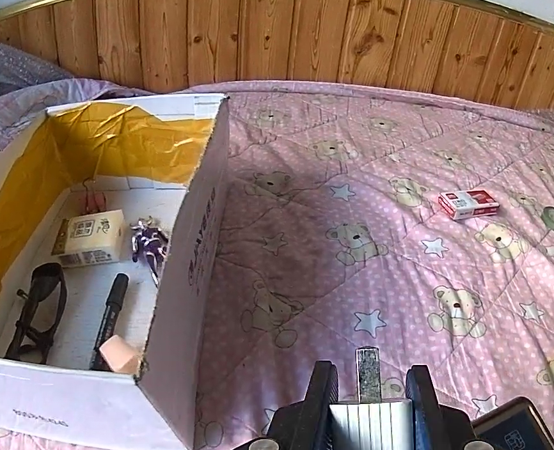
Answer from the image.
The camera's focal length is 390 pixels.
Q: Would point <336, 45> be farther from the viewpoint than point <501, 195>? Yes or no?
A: yes
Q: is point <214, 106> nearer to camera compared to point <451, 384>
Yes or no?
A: no
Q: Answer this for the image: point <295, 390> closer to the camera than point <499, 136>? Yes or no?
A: yes
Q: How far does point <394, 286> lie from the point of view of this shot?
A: 35.5 centimetres
